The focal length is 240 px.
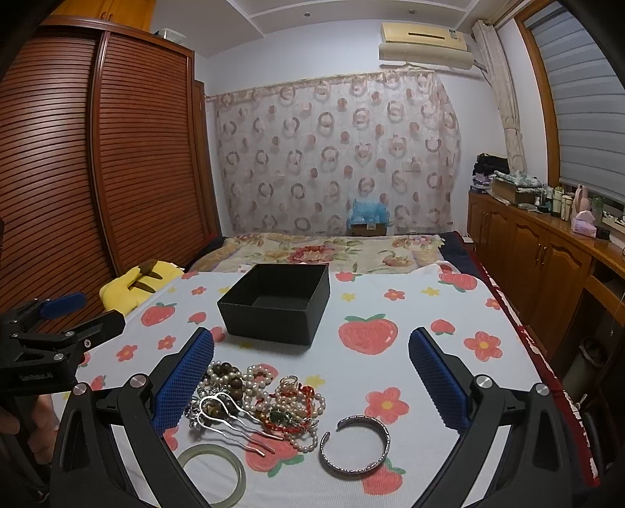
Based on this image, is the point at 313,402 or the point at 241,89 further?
the point at 241,89

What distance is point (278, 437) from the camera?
0.180 m

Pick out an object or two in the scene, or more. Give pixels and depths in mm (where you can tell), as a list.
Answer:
- pale jade bangle (213,475)
- strawberry-print sheet (409,320): 315 mm
- silver cuff (355,447): 163 mm
- silver hairpin (230,422): 196 mm
- black box (279,303)

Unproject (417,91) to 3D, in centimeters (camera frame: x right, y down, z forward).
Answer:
(94.0, -152.5, 157.5)

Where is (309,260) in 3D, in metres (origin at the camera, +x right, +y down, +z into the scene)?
(-0.009, -0.018, 1.287)

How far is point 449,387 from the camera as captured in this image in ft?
0.213

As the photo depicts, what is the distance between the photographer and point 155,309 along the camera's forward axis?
0.407 meters

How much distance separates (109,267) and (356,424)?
3.478ft

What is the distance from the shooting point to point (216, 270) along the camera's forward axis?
1.110 metres

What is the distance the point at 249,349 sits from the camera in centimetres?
30.0

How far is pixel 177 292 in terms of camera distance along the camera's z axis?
0.468 meters

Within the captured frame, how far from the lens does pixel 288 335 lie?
29.6cm

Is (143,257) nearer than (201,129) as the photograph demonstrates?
Yes

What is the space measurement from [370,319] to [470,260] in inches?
39.96

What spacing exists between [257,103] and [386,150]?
129.4 cm

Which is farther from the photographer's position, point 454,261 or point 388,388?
point 454,261

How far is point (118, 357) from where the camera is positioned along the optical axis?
0.275m

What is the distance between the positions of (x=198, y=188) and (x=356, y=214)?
1373 millimetres
